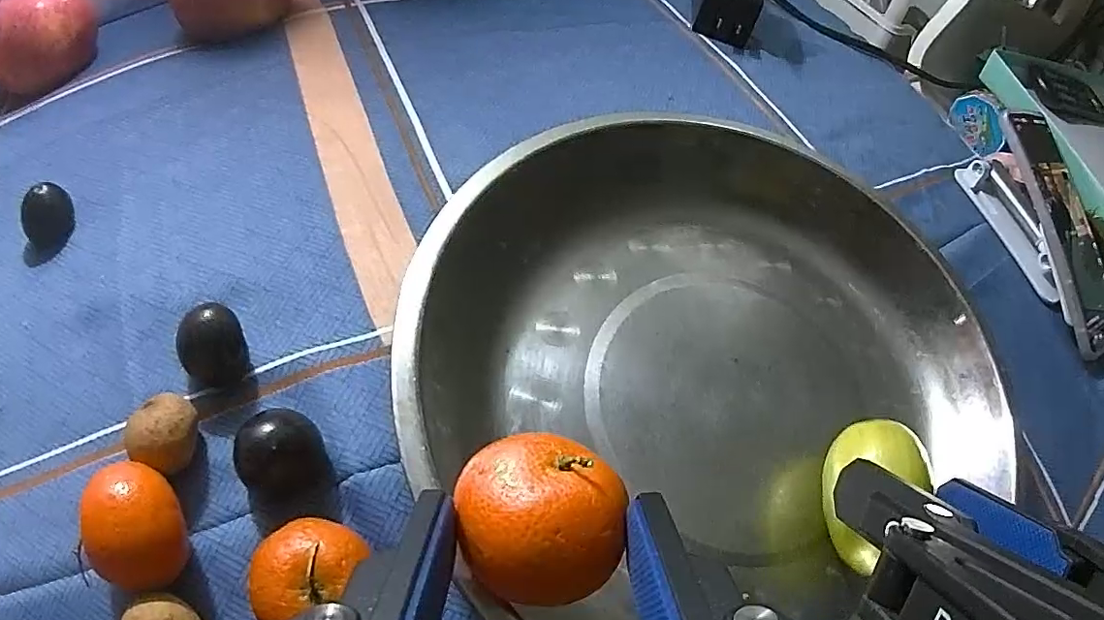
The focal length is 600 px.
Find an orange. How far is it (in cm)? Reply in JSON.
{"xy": [537, 505], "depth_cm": 11.4}
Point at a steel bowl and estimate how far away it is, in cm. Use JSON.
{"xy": [694, 299], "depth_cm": 22.1}
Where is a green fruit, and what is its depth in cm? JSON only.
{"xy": [888, 444], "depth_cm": 16.7}
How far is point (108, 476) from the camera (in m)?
0.13
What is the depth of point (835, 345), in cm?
22.1
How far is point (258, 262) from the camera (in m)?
0.20
